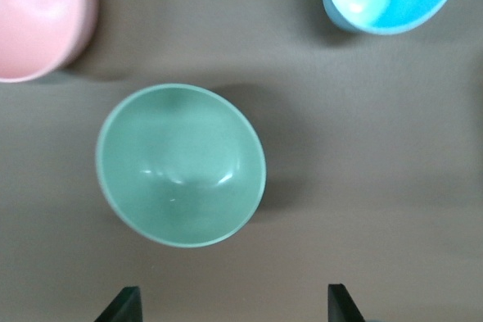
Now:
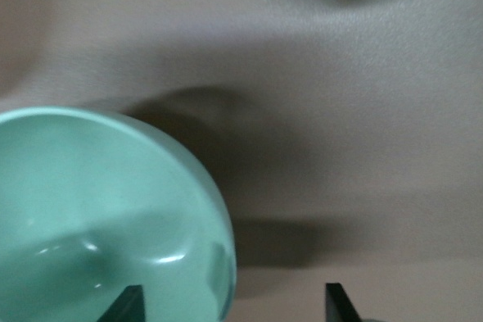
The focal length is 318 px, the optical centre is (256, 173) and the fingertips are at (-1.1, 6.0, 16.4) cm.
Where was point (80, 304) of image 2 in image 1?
[160, 210]
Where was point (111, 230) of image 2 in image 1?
[186, 166]
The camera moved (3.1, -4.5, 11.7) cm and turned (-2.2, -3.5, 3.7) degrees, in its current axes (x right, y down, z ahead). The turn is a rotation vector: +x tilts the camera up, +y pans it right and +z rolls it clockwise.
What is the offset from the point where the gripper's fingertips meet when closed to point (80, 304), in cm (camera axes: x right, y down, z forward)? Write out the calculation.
Match in image 1: (160, 210)
Lens distortion: small
Corrected for the turn = (160, 210) rotated by (2.2, 3.5, -3.7) degrees = (183, 203)
Disparity in x = 183 - 80 = 103 px
Pixels from centre = 183 - 256 = -73 px
Depth = (focal length · move right - pixels from centre · move ahead) / disparity = (318 · 3.1 - (-73) · 11.7) / 103 = (985.8 - (-854.1)) / 103 = 1839.9 / 103 = 17.9 cm
Right of the camera ≈ -10.0 cm
Down from the camera ≈ 7.5 cm
From the fingertips = (right, down, depth) - fingertips = (-10.0, 7.5, 17.9) - (-1.1, 6.0, 16.4) = (-8.9, 1.5, 1.5) cm
Between the fingers? no
